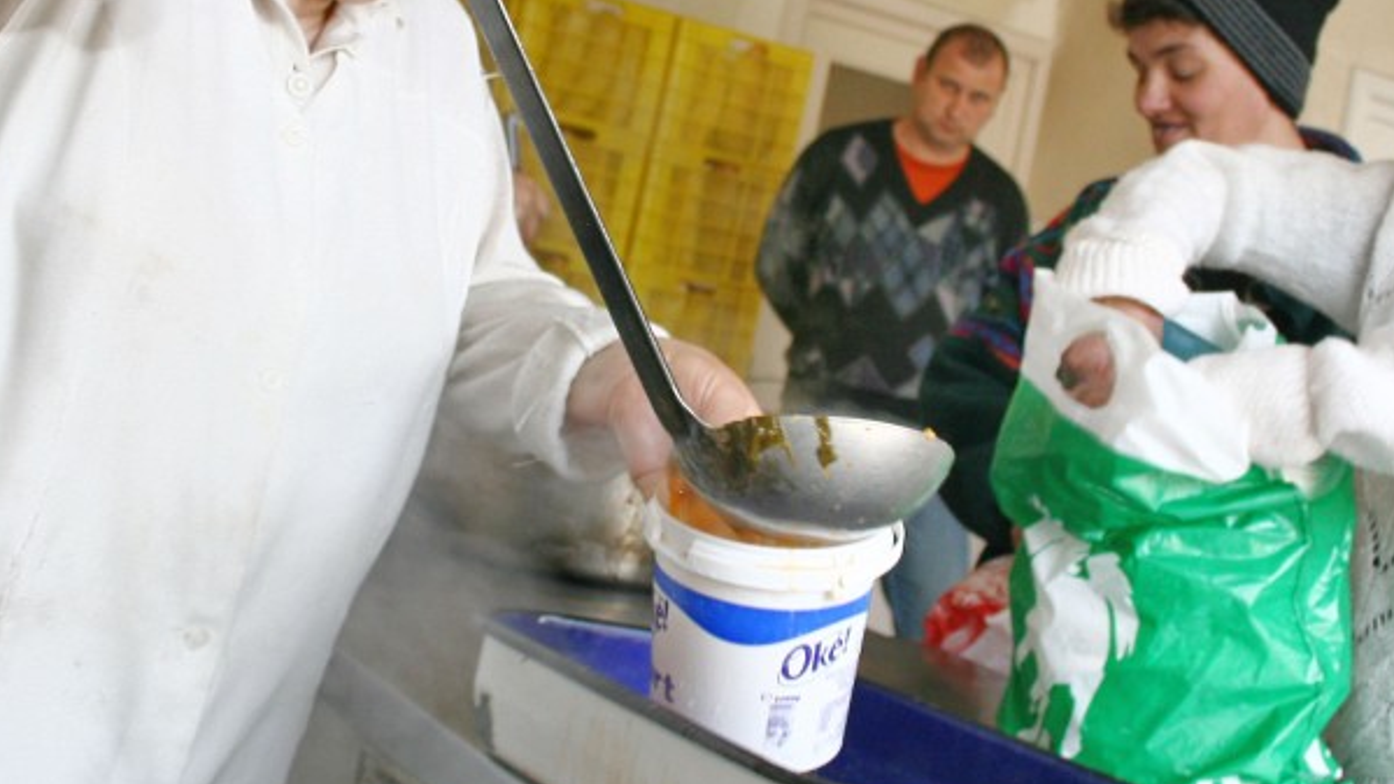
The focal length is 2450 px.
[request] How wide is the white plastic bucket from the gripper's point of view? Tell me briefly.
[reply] The true width of the white plastic bucket is 0.13 m.
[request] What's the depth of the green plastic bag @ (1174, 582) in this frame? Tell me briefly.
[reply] Looking through the camera, the green plastic bag @ (1174, 582) is about 1.33 m away.
